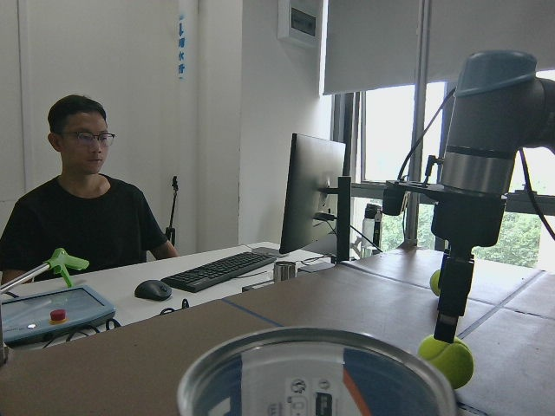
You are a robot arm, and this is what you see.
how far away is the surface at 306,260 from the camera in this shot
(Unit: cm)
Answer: Its depth is about 152.7 cm.
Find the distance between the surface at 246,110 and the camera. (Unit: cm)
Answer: Looks like 242.0 cm.
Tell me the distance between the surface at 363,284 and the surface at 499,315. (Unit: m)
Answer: Roughly 0.281 m in a straight line.
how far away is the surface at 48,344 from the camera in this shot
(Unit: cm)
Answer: 78.2 cm or so.
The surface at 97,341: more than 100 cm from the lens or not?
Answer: no
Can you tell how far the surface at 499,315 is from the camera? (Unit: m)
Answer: It's roughly 0.760 m from the lens.
